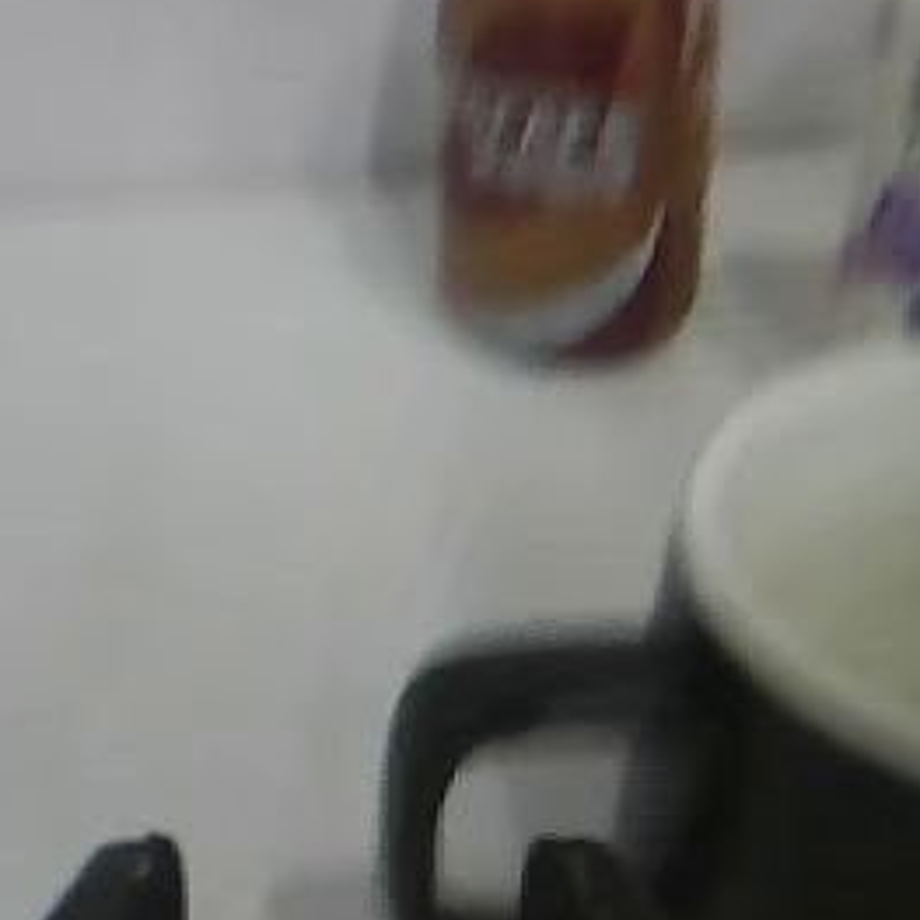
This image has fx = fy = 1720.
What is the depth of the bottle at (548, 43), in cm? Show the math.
True size ≈ 5.2 cm
Edge pixels: (442, 43), (715, 43)
Apparent size = 715 − 442 = 273 px
Distance from the camera = focal length × true size / apparent size = 1720 × 5.2 / 273 = 32.8 cm
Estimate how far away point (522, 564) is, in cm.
30.9
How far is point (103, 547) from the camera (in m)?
0.318
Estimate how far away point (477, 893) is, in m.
0.245
